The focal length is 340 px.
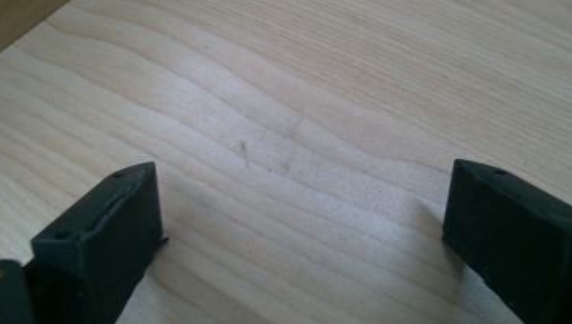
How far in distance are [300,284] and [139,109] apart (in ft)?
0.26

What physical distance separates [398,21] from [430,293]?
0.11 m

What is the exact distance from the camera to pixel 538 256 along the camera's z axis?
2.46 inches

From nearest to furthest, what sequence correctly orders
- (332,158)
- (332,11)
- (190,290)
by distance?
(190,290) < (332,158) < (332,11)

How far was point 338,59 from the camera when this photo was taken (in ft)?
0.43

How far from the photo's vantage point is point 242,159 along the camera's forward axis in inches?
4.34

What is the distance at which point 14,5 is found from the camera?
124mm

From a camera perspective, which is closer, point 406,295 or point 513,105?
point 406,295

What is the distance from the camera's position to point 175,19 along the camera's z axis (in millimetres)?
139

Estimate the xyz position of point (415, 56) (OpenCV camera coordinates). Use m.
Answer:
(0.051, -0.041, 0.133)

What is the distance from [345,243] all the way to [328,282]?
12 mm

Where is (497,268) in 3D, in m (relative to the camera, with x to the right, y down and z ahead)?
(0.044, 0.022, 0.072)

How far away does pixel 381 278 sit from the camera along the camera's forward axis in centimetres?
9.5

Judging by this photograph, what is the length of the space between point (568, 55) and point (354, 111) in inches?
3.60

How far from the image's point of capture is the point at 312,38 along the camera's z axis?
0.14m

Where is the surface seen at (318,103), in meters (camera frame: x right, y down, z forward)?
(0.012, -0.021, 0.122)

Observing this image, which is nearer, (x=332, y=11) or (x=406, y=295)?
(x=406, y=295)

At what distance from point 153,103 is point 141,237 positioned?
0.06 meters

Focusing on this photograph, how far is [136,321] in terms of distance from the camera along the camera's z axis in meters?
0.09

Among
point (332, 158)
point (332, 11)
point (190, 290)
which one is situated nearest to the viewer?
point (190, 290)

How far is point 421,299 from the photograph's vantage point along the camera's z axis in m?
0.09

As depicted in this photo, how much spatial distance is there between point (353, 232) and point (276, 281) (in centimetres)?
2.6
